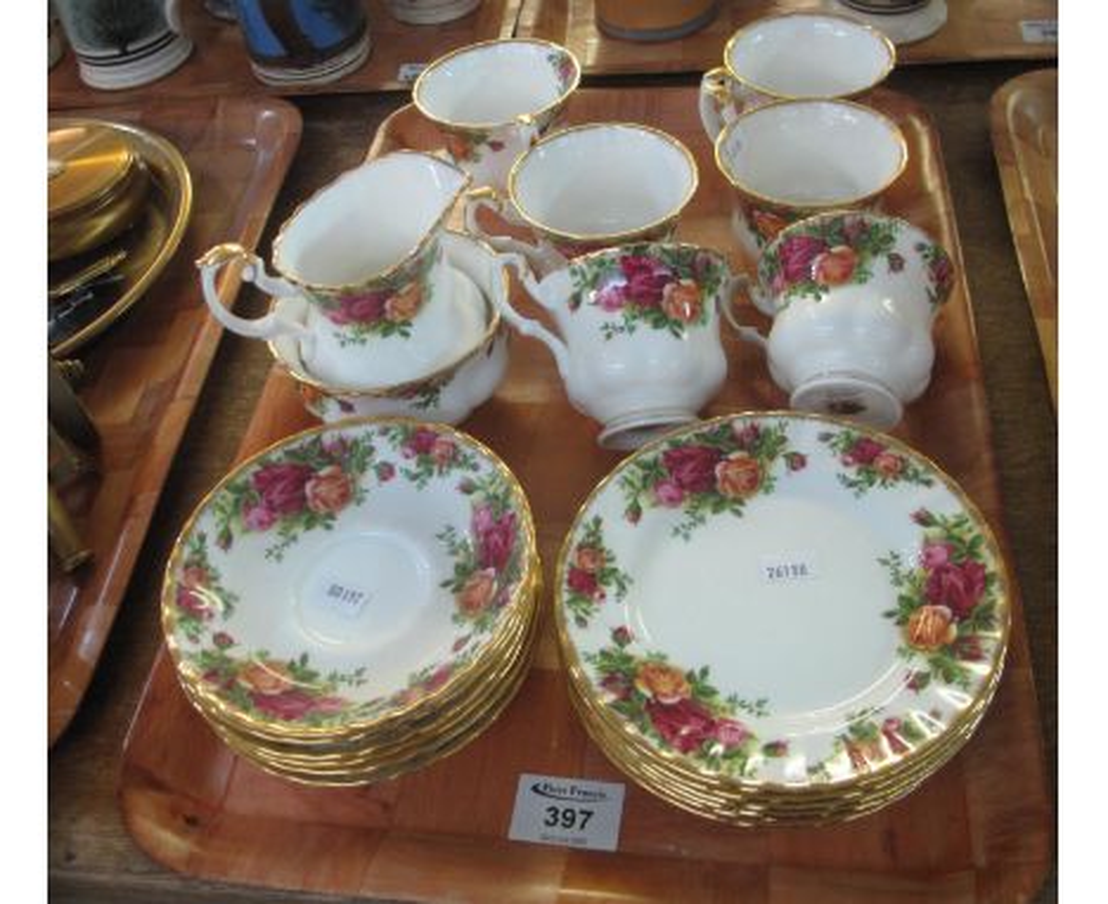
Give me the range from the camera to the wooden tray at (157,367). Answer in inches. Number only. 27.5
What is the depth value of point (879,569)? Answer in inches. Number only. 21.8
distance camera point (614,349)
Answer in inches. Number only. 23.3
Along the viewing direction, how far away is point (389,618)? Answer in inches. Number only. 22.5
